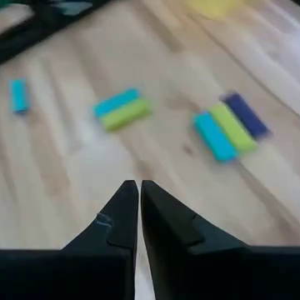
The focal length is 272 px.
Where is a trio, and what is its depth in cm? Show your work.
Location: (229, 129)
Endpoints: (213, 105), (247, 152)
Size in the image = √((247 - 213)² + (152 - 105)²) = 58 px
Real size ≈ 8.0 cm
Distance from the camera = focal length × real size / size in the image = 272 × 8.0 / 58 = 37.5 cm
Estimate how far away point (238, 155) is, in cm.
35.0
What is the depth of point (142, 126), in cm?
41.0
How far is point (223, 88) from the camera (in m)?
0.401
